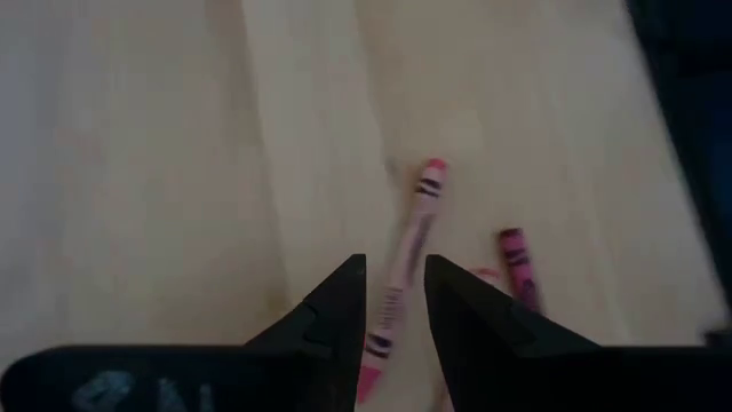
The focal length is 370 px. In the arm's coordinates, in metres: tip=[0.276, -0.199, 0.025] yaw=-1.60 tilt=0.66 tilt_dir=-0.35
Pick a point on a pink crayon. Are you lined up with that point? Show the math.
Pink crayon: pixel (414, 218)
Where the gripper would land if lowered vertically: (376, 281)
Error right in the image: about 0.014 m
Error up in the image: about 0.025 m
Image right, in the arm's axes = (cos(yaw), sin(yaw)) = (cos(-1.60), sin(-1.60)) = (-0.029, -1.000)
Image up, in the arm's axes = (-sin(yaw), cos(yaw)) = (1.000, -0.029)
Move = error right * image right + error up * image up = 0.014 * (-0.029, -1.000) + 0.025 * (1.000, -0.029) = (0.025, -0.015) m
Goal = tip + move = (0.276, -0.199) + (0.025, -0.015) = (0.301, -0.214) m
Length of the move = sqrt(0.025^2 + (-0.015)^2) = 0.029 m
Lined up (within 0.02 m)? 0.029 >= 0.02, so no
